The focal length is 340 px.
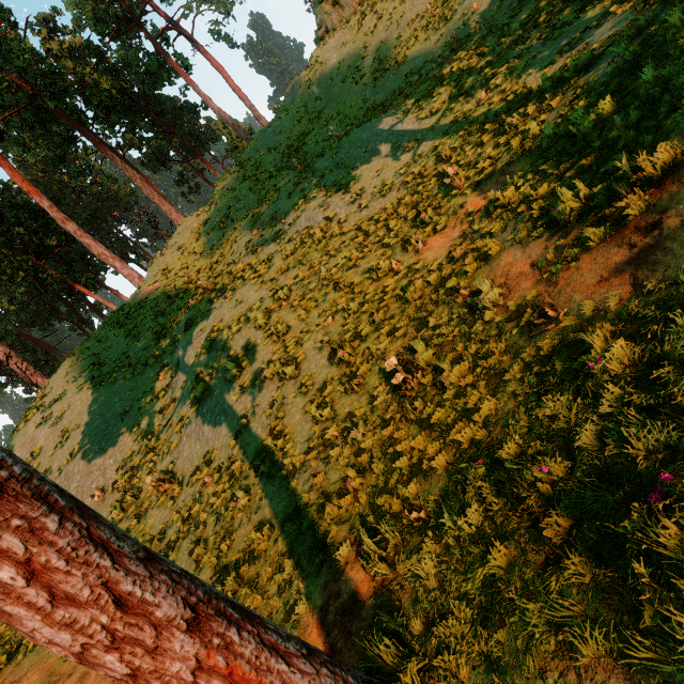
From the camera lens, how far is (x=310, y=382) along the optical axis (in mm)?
8141

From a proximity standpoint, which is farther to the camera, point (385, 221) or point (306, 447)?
point (385, 221)

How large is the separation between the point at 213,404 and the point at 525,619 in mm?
9355

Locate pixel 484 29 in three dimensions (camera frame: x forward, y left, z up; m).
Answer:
(15.63, -6.52, 14.29)

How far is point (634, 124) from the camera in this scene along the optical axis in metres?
5.15

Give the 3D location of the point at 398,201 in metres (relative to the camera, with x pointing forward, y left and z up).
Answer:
(11.79, -1.93, 4.84)

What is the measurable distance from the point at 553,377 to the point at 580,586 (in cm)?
201

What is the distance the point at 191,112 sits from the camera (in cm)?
3925

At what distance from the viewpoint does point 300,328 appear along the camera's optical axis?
9953 millimetres

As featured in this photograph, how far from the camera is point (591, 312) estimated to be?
3838 mm

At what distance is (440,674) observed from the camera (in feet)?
9.87

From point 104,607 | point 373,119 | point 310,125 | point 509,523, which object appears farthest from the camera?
point 310,125

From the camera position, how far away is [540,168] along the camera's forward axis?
24.1ft

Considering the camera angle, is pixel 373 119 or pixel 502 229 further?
pixel 373 119

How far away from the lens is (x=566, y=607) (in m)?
2.54

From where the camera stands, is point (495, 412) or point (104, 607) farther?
point (495, 412)

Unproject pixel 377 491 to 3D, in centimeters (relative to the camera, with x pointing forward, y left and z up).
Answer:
(500, -52, -218)

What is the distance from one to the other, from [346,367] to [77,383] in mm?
15827

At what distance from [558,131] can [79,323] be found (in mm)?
73202

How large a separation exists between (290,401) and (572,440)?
6167 mm

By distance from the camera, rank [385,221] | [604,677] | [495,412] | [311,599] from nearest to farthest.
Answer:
[604,677]
[495,412]
[311,599]
[385,221]

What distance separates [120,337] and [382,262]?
16.1 metres

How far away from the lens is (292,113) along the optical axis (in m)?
27.2
